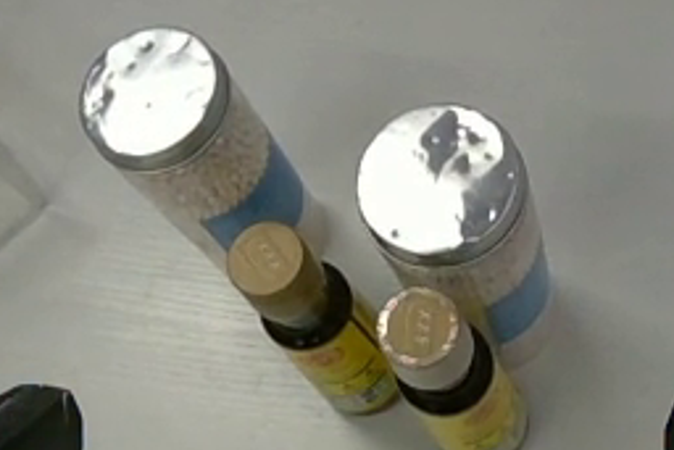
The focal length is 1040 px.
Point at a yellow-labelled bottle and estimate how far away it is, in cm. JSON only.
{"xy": [314, 319], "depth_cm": 37.2}
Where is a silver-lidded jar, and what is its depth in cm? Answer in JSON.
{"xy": [448, 217], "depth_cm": 34.3}
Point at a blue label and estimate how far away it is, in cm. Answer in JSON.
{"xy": [280, 196], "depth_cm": 45.5}
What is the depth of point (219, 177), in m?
0.409
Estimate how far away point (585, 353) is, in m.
0.464
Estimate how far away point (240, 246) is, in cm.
35.4
